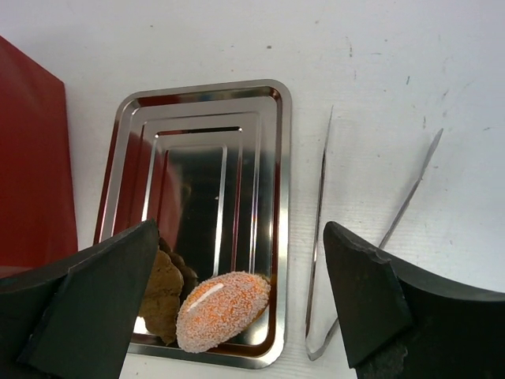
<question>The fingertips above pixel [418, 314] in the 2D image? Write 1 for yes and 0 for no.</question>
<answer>1.</answer>
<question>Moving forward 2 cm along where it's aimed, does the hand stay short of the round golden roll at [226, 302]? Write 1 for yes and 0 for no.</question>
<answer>1</answer>
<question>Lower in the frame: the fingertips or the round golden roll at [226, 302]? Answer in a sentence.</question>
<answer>In the frame, the round golden roll at [226, 302] appears lower than the fingertips.</answer>
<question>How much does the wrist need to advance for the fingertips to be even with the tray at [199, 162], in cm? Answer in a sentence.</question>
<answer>The remaining forward travel before the fingers are even with the tray at [199, 162] is 21.2 cm.</answer>
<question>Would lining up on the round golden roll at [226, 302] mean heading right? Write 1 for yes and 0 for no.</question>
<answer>0</answer>
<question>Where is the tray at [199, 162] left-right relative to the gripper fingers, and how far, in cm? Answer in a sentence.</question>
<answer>I need to move sideways to line up with the tray at [199, 162], and the move is 6.7 cm left.</answer>
